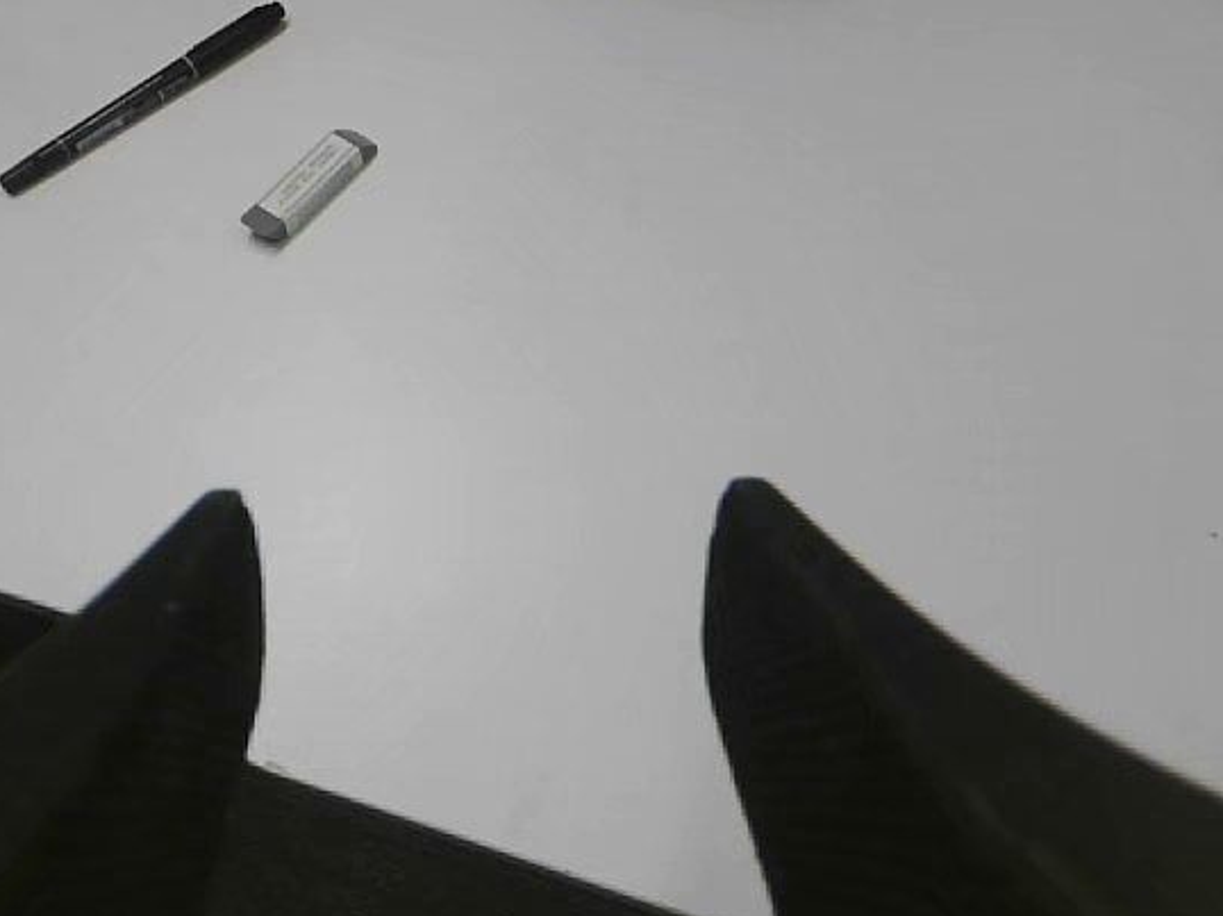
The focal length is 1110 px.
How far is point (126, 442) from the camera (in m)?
0.381
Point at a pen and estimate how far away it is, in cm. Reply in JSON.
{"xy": [246, 30], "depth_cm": 47.4}
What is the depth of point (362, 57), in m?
0.475
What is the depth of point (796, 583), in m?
0.095
